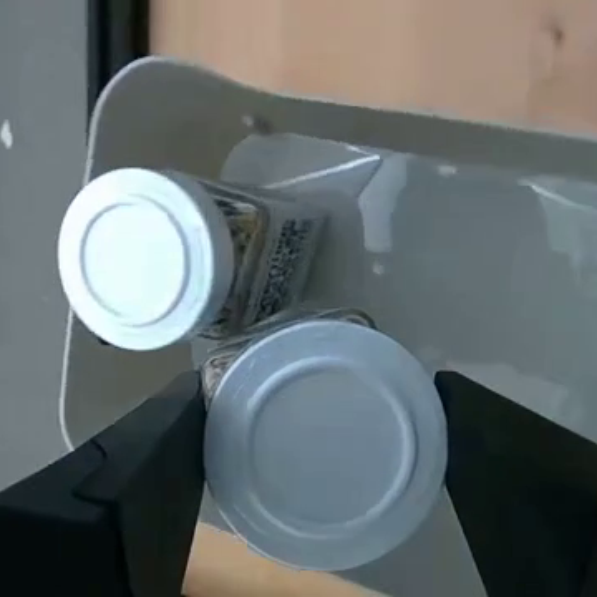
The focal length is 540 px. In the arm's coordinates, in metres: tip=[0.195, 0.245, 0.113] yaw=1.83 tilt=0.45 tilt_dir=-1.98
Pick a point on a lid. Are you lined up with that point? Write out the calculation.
Lid: at (327, 422)
Where the gripper would land: (327, 397)
Gap right in the picture ≈ 0.006 m
Gap up in the picture ≈ 0.002 m
Picture right, in the arm's axes = (cos(yaw), sin(yaw)) = (cos(1.83), sin(1.83)) = (-0.256, 0.967)
Picture up, in the arm's axes = (-sin(yaw), cos(yaw)) = (-0.967, -0.256)
Move = gap right × picture right + gap up × picture up = 0.006 × (-0.256, 0.967) + 0.002 × (-0.967, -0.256) = (-0.003, 0.005) m
Goal = tip + move = (0.195, 0.245) + (-0.003, 0.005) = (0.192, 0.250) m
Distance to move = √((-0.003)² + 0.005²) = 0.006 m
Lined up (within 0.02 m)? 0.006 < 0.02, so yes
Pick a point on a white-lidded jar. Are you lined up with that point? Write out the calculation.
White-lidded jar: at (186, 249)
Where the gripper would land: (327, 397)
Gap right in the picture ≈ -0.034 m
Gap up in the picture ≈ 0.031 m
Picture right, in the arm's axes = (cos(yaw), sin(yaw)) = (cos(1.83), sin(1.83)) = (-0.256, 0.967)
Picture up, in the arm's axes = (-sin(yaw), cos(yaw)) = (-0.967, -0.256)
Move = gap right × picture right + gap up × picture up = -0.034 × (-0.256, 0.967) + 0.031 × (-0.967, -0.256) = (-0.021, -0.041) m
Goal = tip + move = (0.195, 0.245) + (-0.021, -0.041) = (0.174, 0.204) m
Distance to move = √((-0.021)² + (-0.041)²) = 0.046 m
Lined up (within 0.02 m)? 0.046 ≥ 0.02, so no
